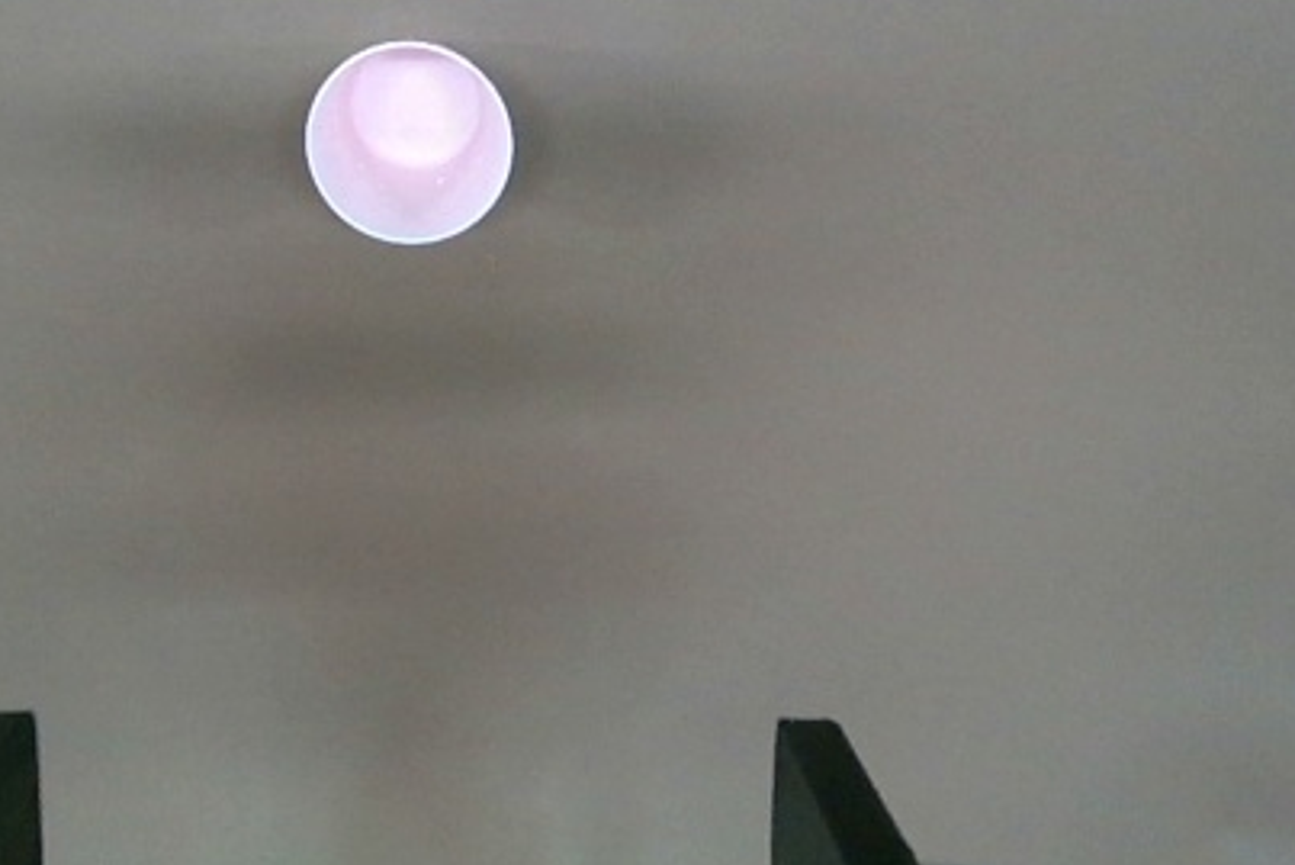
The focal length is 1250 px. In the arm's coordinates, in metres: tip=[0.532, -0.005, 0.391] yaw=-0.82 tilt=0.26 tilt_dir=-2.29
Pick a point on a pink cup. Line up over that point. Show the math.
Pink cup: at (412, 139)
Where the gripper would land: (441, 109)
Gap right in the picture ≈ -0.012 m
Gap up in the picture ≈ -0.013 m
Picture right, in the arm's axes = (cos(yaw), sin(yaw)) = (cos(-0.82), sin(-0.82)) = (0.682, -0.731)
Picture up, in the arm's axes = (-sin(yaw), cos(yaw)) = (0.731, 0.682)
Move = gap right · picture right + gap up · picture up = -0.012 · (0.682, -0.731) + (-0.013) · (0.731, 0.682) = (-0.018, 0.000) m
Target = tip + move = (0.532, -0.005) + (-0.018, 0.000) = (0.514, -0.005) m
Distance to move = √((-0.018)² + 0.000²) = 0.018 m
Lined up already (within 0.02 m)? 0.018 < 0.02, so yes
